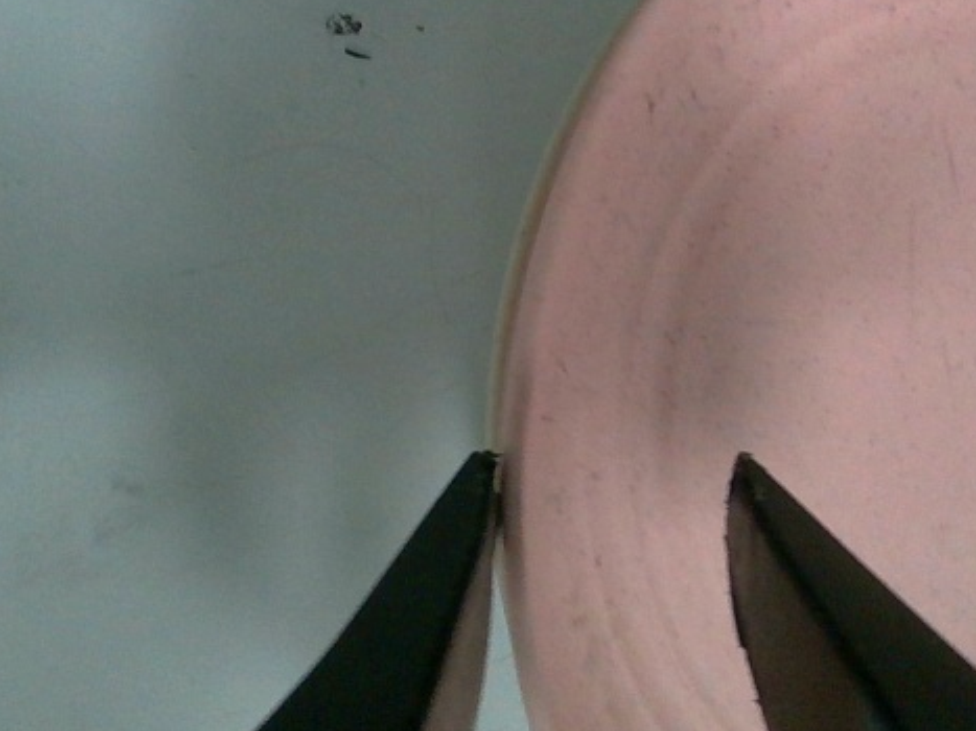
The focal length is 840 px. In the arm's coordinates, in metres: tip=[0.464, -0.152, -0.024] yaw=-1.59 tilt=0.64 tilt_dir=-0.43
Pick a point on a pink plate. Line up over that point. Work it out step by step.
Pink plate: pixel (857, 234)
Spot straight below the gripper: (550, 441)
Gap right in the image ≈ 0.064 m
Gap up in the image ≈ 0.034 m
Image right, in the arm's axes = (cos(yaw), sin(yaw)) = (cos(-1.59), sin(-1.59)) = (-0.019, -1.000)
Image up, in the arm's axes = (-sin(yaw), cos(yaw)) = (1.000, -0.019)
Move = gap right × image right + gap up × image up = 0.064 × (-0.019, -1.000) + 0.034 × (1.000, -0.019) = (0.033, -0.065) m
Target = tip + move = (0.464, -0.152) + (0.033, -0.065) = (0.497, -0.217) m
Distance to move = √(0.033² + (-0.065)²) = 0.073 m
Lined up already (within 0.02 m)? 0.073 ≥ 0.02, so no
